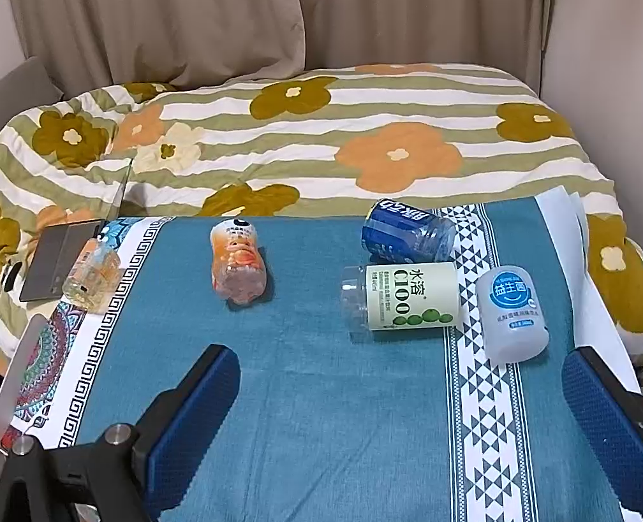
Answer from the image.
Of the white cup at (x=511, y=316) and the spot at pixel (x=556, y=234), the more remote from the camera is the spot at pixel (x=556, y=234).
The distance from the camera to the spot at pixel (x=344, y=408) is 13.2 inches.
The green-label cup at (x=406, y=298) appears at a camera distance of 13.3 inches.
